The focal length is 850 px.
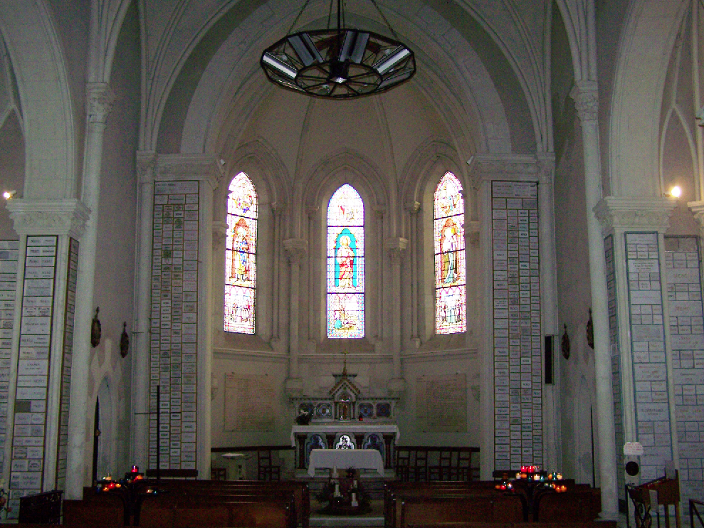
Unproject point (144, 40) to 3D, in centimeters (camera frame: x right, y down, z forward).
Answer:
(-482, -517, 1968)

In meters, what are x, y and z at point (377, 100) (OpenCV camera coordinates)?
(0.80, -5.08, 26.46)

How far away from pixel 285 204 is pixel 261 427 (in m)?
7.13

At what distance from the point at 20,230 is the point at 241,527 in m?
7.31

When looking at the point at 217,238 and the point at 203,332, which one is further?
the point at 217,238

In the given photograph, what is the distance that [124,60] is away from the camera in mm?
18731

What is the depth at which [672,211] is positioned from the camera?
52.6ft

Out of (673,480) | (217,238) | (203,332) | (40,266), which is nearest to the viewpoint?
(673,480)

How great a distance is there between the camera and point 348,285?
27627mm

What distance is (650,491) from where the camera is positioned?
465 inches

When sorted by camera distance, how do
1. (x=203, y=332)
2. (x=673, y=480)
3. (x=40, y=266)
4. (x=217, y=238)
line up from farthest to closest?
(x=217, y=238) → (x=203, y=332) → (x=40, y=266) → (x=673, y=480)

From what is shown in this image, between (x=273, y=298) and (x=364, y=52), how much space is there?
1367 cm

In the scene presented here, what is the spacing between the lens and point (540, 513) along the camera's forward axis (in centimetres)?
1320

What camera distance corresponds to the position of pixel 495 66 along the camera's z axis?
2066cm

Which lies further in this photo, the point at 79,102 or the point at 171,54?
the point at 171,54

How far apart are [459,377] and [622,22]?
40.1 feet

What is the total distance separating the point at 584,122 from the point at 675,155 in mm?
1940

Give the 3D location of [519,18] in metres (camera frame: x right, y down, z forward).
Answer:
(3.89, -5.73, 19.80)

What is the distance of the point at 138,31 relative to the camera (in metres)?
19.5

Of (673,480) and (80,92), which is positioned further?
(80,92)

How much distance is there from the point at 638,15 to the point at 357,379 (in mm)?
15063

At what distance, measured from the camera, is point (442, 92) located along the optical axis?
22797mm

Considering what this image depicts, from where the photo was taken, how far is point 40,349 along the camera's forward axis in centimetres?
1480
